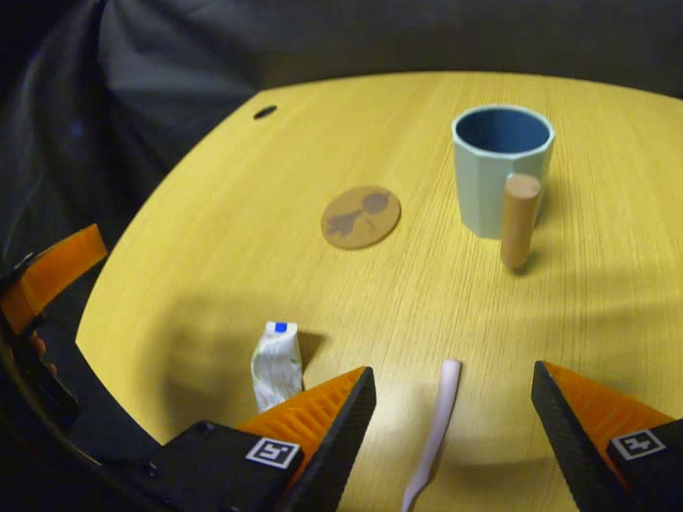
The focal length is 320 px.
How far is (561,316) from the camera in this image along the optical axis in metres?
0.19

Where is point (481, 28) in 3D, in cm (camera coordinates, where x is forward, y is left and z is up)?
(35.7, -19.2, 43.8)

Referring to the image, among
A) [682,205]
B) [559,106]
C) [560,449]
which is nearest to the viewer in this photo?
[560,449]

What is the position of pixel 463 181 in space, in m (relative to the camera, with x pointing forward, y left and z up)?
(0.225, -0.093, 0.067)

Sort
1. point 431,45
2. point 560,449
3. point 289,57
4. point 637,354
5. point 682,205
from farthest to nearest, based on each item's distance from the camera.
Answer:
point 289,57
point 431,45
point 682,205
point 637,354
point 560,449

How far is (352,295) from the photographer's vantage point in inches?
10.70

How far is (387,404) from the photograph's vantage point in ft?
0.68

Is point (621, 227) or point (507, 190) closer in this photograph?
point (507, 190)

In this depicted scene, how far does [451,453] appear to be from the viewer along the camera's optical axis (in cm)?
16.8

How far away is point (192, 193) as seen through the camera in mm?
487

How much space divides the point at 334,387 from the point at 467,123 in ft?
0.76

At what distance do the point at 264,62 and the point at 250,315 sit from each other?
0.60 m

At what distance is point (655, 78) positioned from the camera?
252 millimetres

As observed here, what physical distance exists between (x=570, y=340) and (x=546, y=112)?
1.194 ft

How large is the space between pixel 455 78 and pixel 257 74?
45.3 centimetres

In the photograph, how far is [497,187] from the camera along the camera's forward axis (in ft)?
0.65

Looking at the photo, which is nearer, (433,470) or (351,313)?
(433,470)

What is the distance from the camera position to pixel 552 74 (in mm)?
377

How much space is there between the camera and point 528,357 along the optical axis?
0.601 ft

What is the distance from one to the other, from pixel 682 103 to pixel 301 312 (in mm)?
725

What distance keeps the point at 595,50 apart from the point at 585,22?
0.07 m

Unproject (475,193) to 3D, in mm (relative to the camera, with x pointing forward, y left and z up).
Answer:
(217, -100, 55)

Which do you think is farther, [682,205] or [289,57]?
[289,57]
